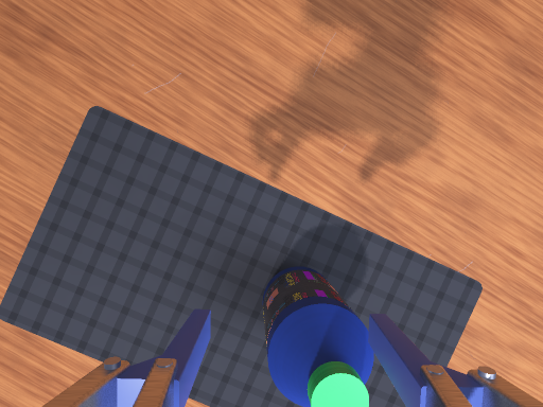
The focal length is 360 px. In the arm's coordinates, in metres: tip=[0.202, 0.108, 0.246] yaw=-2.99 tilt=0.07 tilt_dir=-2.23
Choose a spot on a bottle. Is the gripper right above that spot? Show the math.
Bottle: at (315, 341)
Where the gripper would land: (268, 251)
Offset right in the picture ≈ 0.023 m
Offset up in the picture ≈ -0.030 m
Picture right, in the arm's axes = (cos(yaw), sin(yaw)) = (cos(-2.99), sin(-2.99)) = (-0.989, -0.151)
Picture up, in the arm's axes = (-sin(yaw), cos(yaw)) = (0.151, -0.989)
Move = offset right × picture right + offset up × picture up = 0.023 × (-0.989, -0.151) + (-0.030) × (0.151, -0.989) = (-0.027, 0.026) m
Goal = tip + move = (0.202, 0.108) + (-0.027, 0.026) = (0.175, 0.134) m
Length of the move = √((-0.027)² + 0.026²) = 0.037 m
Lined up (within 0.02 m)? 0.037 ≥ 0.02, so no
